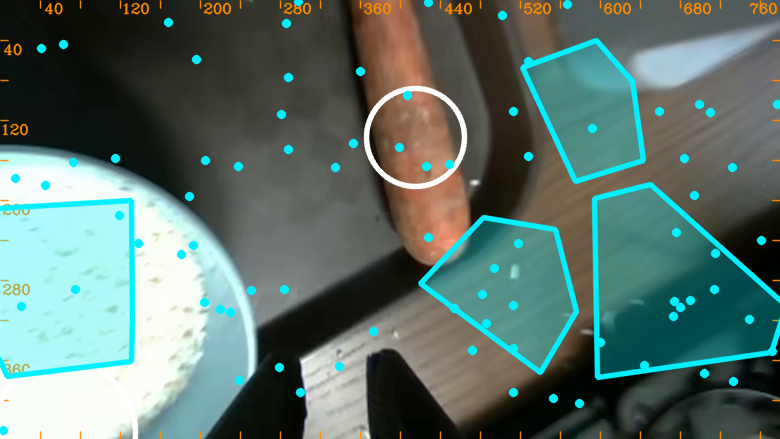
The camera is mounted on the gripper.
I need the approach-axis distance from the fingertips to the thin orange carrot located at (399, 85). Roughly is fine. 10 centimeters or so.
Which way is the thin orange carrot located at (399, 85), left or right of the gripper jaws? Right for the thin orange carrot located at (399, 85).
